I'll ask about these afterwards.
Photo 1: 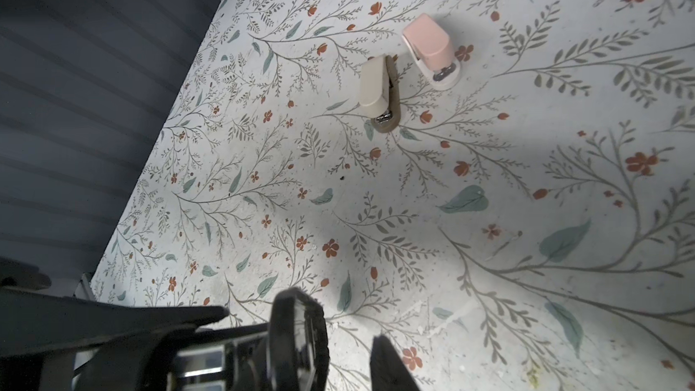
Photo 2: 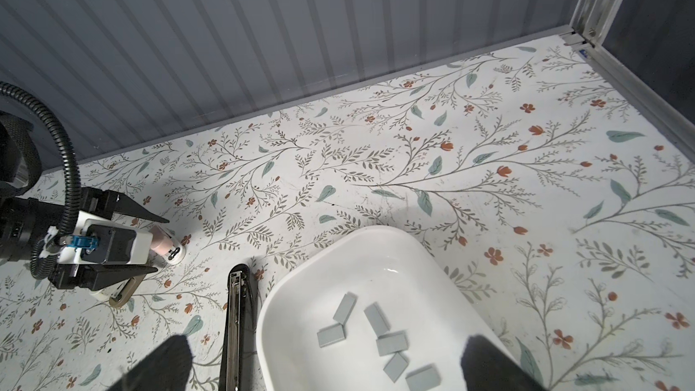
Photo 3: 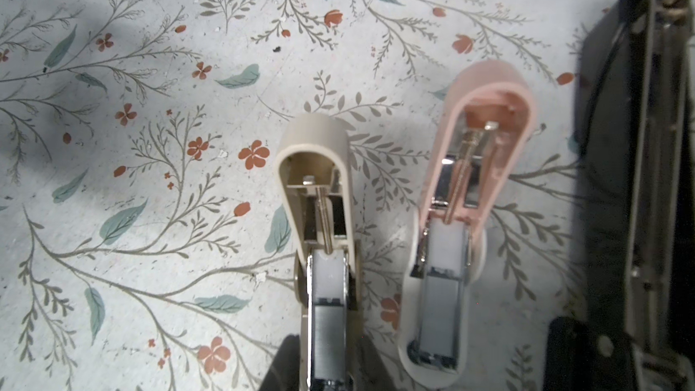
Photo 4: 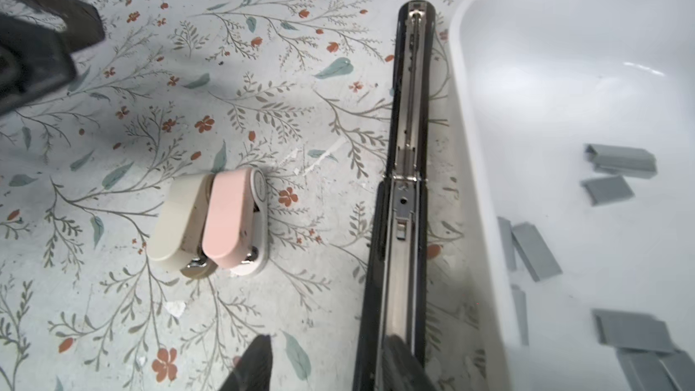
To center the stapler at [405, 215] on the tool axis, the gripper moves 1.7 inches right and 0.3 inches up.
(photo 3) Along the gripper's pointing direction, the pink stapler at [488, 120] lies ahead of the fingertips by 0.9 inches.
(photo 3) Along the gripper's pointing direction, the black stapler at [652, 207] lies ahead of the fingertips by 0.9 inches.
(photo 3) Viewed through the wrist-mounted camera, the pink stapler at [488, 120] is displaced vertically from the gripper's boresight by 2.6 inches up.
